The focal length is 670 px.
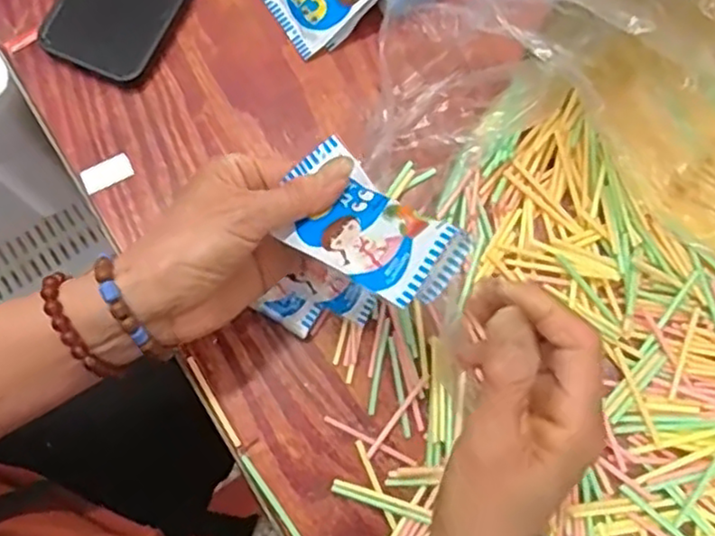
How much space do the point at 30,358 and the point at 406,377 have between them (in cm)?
21.2

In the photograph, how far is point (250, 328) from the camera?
42.2cm

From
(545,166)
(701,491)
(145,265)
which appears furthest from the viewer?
(545,166)

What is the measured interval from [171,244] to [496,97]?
238 millimetres

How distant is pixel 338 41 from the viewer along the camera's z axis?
46.6cm

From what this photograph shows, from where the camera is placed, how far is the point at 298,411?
41.1 centimetres

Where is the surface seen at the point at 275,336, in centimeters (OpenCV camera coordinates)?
(-5.1, 4.3, 42.0)

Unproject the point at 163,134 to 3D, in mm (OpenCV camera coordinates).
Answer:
(-132, -91, 450)

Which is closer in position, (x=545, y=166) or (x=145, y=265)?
(x=145, y=265)

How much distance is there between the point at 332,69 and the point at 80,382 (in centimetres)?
26.7

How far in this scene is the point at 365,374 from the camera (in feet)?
1.367

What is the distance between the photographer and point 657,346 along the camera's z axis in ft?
1.395

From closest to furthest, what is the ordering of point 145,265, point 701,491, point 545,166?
point 145,265 → point 701,491 → point 545,166

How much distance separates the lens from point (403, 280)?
0.295 metres

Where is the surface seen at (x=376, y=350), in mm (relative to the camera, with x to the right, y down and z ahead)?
(11, 51, 420)

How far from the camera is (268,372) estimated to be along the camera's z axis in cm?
41.4

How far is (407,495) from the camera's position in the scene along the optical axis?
15.78 inches

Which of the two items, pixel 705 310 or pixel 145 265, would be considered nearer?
pixel 145 265

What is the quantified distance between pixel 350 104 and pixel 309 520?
27.0 cm

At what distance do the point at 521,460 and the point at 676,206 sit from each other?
0.233 meters

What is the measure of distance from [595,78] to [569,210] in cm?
9.3

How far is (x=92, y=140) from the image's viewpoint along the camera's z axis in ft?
1.465

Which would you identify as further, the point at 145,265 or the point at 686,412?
the point at 686,412
